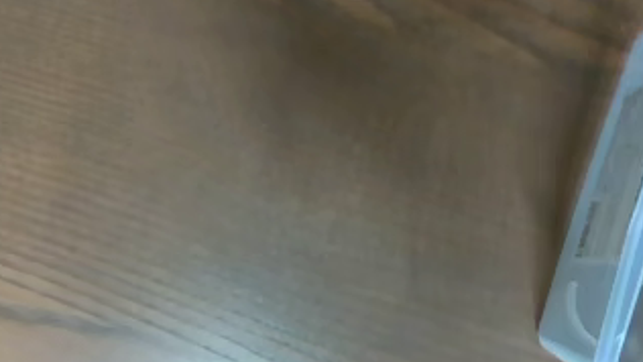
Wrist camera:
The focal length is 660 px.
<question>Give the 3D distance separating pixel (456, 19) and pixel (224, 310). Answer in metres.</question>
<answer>They're about 0.184 m apart.</answer>
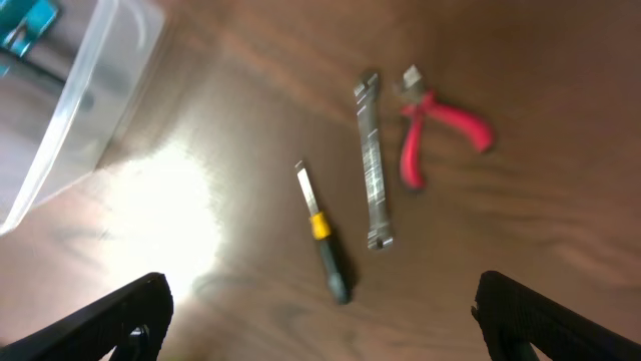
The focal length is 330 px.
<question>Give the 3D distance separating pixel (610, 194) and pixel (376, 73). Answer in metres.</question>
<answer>They're about 0.265 m apart.</answer>
